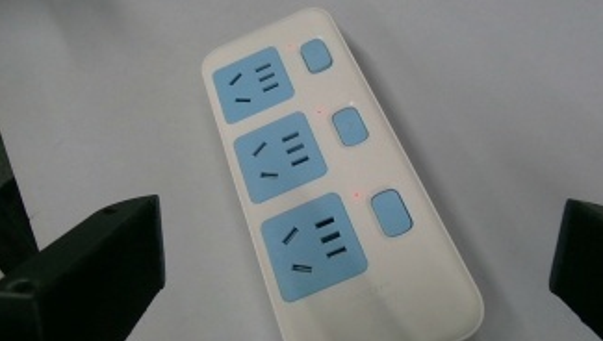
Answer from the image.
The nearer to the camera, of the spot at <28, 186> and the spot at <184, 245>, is the spot at <184, 245>.
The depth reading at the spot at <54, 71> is 276 millimetres.
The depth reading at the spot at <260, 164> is 173 millimetres.
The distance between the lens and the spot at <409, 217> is 148 millimetres.
